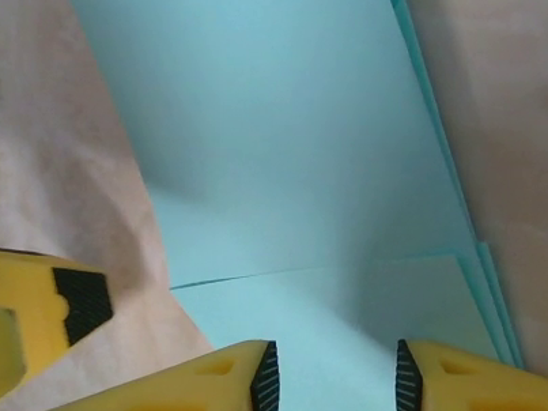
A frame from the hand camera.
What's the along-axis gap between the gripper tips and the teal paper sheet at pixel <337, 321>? 1.4 centimetres from the fingertips.
